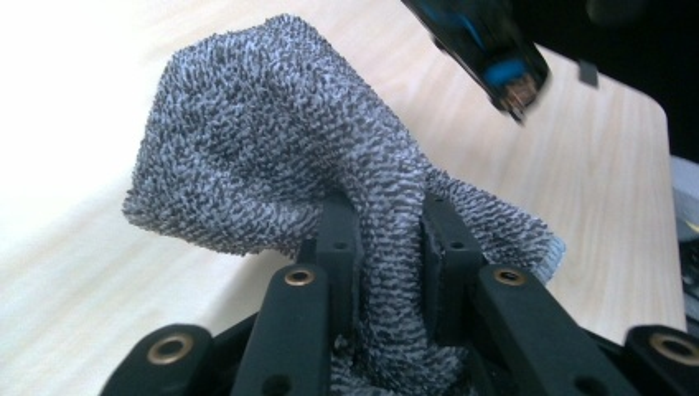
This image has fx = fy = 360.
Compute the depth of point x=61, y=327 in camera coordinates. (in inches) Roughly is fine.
6 in

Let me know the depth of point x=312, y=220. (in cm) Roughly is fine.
10 cm

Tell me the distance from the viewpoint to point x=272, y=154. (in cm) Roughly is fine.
9 cm

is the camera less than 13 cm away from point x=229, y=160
yes

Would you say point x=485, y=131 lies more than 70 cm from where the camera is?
no

